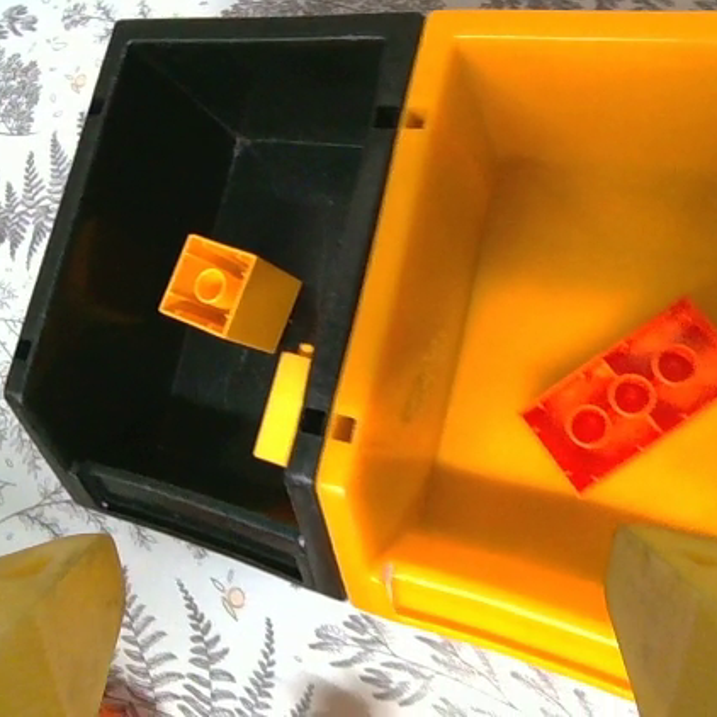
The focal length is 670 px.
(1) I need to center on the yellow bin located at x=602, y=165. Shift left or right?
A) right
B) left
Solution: A)
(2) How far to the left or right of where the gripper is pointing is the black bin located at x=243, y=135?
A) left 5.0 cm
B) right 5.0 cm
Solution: A)
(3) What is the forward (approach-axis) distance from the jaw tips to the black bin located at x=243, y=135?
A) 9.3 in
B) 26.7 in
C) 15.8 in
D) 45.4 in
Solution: A)
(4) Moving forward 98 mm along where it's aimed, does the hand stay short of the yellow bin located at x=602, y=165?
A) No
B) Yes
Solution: B)
